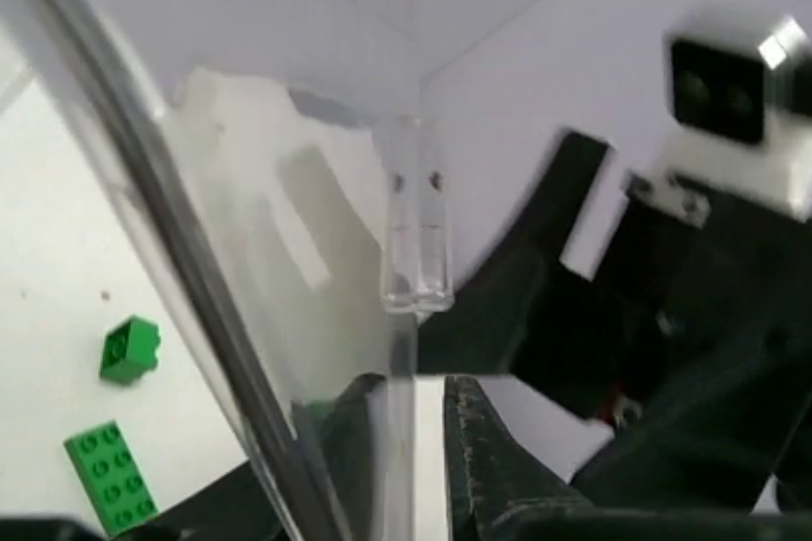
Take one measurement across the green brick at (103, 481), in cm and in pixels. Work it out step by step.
Physical size ≈ 3.1 cm
Endpoints: (85, 490), (136, 466)
Size in the image = √((136 - 85)² + (490 - 466)²) = 56 px
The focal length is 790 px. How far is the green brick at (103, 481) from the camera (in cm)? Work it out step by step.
Distance = focal length × physical size / size in the image = 790 × 3.1 / 56 = 43.7 cm
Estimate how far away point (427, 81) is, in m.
0.91
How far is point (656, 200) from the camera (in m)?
0.30
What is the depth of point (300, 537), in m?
0.09
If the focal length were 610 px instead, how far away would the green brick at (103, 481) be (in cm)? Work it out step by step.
Distance = focal length × physical size / size in the image = 610 × 3.1 / 56 = 33.8 cm
